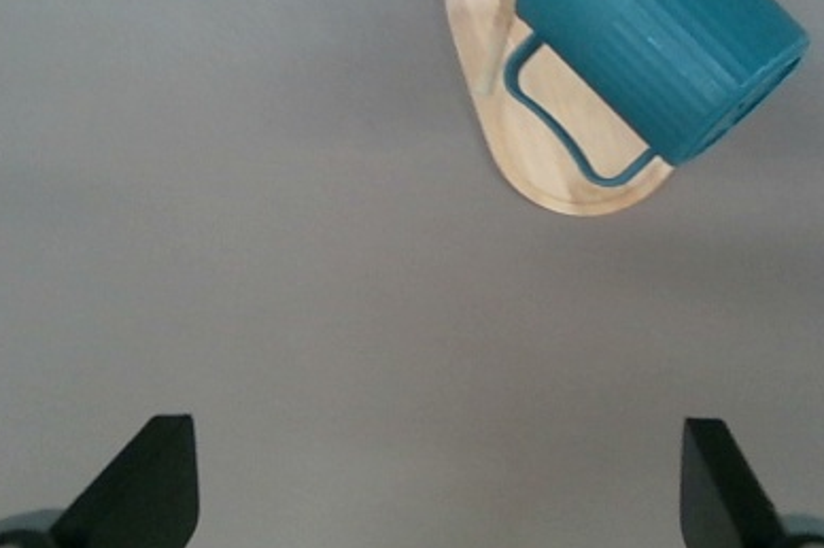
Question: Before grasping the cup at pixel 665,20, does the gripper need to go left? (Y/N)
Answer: N

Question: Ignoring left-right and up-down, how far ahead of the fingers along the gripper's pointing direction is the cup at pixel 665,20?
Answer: 0.141 m

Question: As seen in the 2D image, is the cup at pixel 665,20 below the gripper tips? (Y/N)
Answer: N

